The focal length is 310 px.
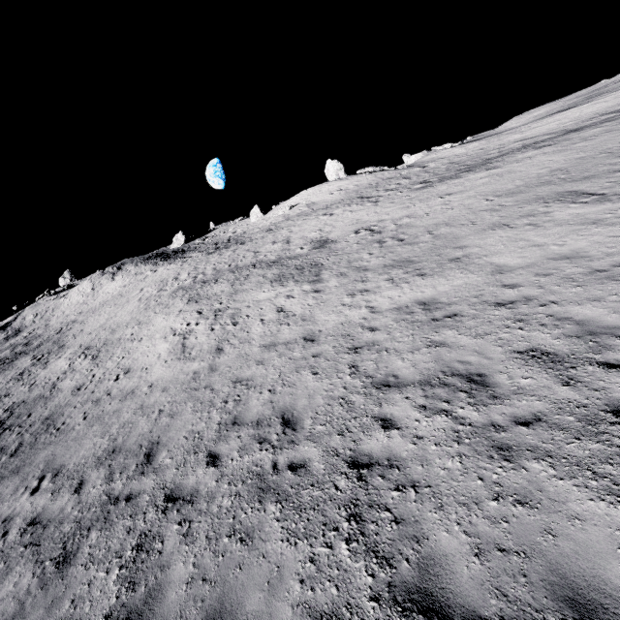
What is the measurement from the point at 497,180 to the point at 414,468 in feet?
63.7

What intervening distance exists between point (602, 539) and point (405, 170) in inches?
1563

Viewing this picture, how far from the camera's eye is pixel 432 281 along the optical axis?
11.2m

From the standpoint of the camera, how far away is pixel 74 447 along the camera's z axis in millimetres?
10422

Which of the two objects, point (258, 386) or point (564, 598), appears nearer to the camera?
point (564, 598)

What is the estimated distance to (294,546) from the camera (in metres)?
4.57

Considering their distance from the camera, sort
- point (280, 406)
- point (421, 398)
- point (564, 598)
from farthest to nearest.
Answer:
point (280, 406) > point (421, 398) > point (564, 598)

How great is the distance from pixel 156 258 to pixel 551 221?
50107 mm

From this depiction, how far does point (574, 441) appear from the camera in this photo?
174 inches

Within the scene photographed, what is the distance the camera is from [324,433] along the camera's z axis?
6582 millimetres

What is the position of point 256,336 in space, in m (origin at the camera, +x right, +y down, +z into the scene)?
(-2.29, 1.13, 13.20)

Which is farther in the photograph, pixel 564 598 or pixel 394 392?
pixel 394 392

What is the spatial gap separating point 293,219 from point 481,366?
33689 mm

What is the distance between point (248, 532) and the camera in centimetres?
509

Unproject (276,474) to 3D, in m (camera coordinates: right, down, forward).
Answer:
(-0.65, 3.21, 6.05)

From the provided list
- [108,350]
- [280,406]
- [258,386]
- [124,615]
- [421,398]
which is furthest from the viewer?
[108,350]

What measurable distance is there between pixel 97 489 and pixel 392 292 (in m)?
10.7

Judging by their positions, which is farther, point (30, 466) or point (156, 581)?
point (30, 466)

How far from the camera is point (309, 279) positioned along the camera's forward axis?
1678 cm

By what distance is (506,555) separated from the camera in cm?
353

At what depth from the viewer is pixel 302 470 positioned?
19.3 feet

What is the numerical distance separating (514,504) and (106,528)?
298 inches

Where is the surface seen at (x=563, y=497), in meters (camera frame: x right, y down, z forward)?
(3.14, 2.32, 3.84)
